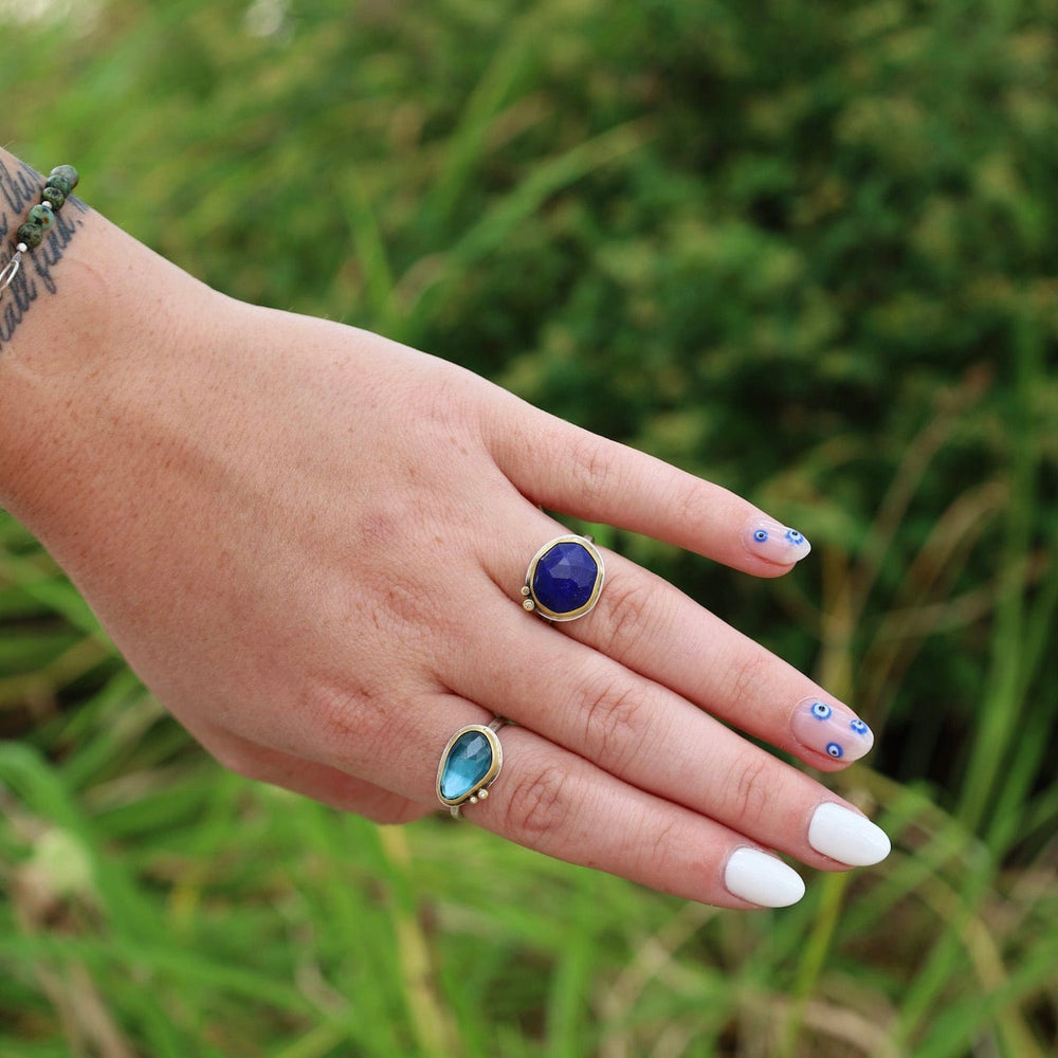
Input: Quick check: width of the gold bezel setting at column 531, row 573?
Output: 1.4 cm
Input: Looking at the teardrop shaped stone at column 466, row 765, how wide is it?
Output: 0.8 cm
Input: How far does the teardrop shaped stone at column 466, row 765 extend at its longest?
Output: 1.3 cm
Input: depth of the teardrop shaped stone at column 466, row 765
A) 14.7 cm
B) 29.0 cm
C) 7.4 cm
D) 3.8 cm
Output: B) 29.0 cm
